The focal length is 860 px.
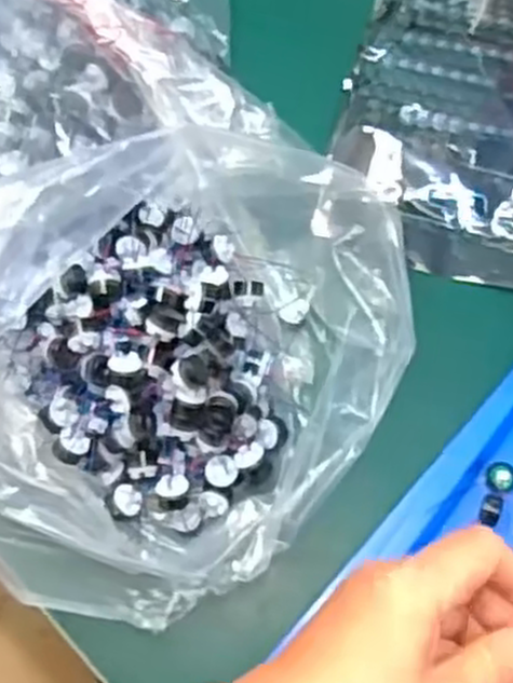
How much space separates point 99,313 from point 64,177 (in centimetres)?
11.4

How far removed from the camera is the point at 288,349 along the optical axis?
0.636 meters

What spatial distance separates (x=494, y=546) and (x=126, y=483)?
32.2 centimetres

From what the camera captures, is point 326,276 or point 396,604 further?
point 326,276

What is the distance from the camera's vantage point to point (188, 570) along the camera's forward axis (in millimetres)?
568

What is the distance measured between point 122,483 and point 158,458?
0.032 m

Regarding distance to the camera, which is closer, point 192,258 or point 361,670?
point 361,670

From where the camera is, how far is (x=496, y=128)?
0.697 meters

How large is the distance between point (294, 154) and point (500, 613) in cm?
37.6

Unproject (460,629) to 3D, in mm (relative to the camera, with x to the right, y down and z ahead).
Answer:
(80, 114, 346)

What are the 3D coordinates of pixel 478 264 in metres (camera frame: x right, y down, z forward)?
(0.173, -0.060, 0.675)

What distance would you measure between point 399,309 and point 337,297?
73mm

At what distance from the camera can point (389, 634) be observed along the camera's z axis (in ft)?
0.972

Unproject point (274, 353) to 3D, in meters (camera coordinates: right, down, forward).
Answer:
(0.013, 0.008, 0.621)

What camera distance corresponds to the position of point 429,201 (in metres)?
0.674

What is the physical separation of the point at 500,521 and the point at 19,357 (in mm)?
353

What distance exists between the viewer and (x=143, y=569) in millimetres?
560

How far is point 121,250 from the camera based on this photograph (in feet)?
1.920

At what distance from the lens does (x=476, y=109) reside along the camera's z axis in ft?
2.293

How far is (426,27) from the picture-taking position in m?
0.696
